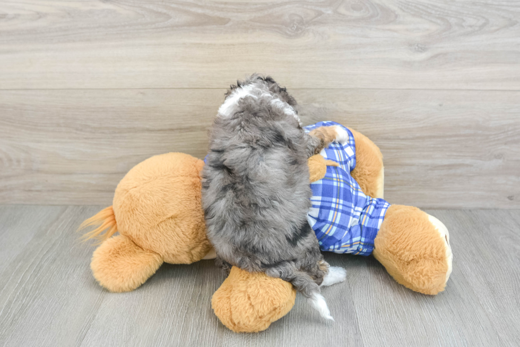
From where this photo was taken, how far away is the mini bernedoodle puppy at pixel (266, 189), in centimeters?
Around 51.1 centimeters.
